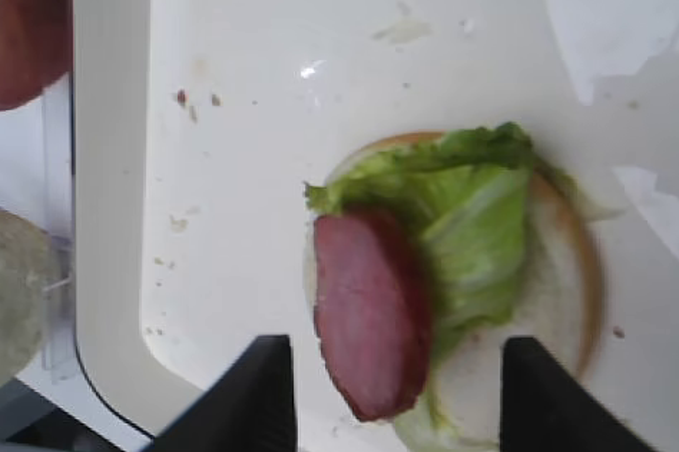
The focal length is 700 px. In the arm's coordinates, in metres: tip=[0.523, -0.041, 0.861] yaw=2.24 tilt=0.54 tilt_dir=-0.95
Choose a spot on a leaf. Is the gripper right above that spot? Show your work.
Leaf: pixel (474, 213)
Spot straight below the gripper: (515, 236)
Error right in the picture ≈ -0.008 m
Error up in the picture ≈ 0.006 m
Picture right, in the arm's axes = (cos(yaw), sin(yaw)) = (cos(2.24), sin(2.24)) = (-0.620, 0.784)
Picture up, in the arm's axes = (-sin(yaw), cos(yaw)) = (-0.784, -0.620)
Move = error right × picture right + error up × picture up = -0.008 × (-0.620, 0.784) + 0.006 × (-0.784, -0.620) = (0.000, -0.010) m
Goal = tip + move = (0.523, -0.041) + (0.000, -0.010) = (0.523, -0.051) m
Length of the move = √(0.000² + (-0.010)²) = 0.010 m
Lined up (within 0.02 m)? 0.010 < 0.02, so yes
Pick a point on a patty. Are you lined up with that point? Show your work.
Patty: pixel (370, 311)
Spot straight below the gripper: (515, 236)
Error right in the picture ≈ -0.033 m
Error up in the picture ≈ -0.024 m
Picture right, in the arm's axes = (cos(yaw), sin(yaw)) = (cos(2.24), sin(2.24)) = (-0.620, 0.784)
Picture up, in the arm's axes = (-sin(yaw), cos(yaw)) = (-0.784, -0.620)
Move = error right × picture right + error up × picture up = -0.033 × (-0.620, 0.784) + (-0.024) × (-0.784, -0.620) = (0.039, -0.011) m
Goal = tip + move = (0.523, -0.041) + (0.039, -0.011) = (0.562, -0.052) m
Length of the move = √(0.039² + (-0.011)²) = 0.041 m
Lined up (within 0.02 m)? 0.041 ≥ 0.02, so no
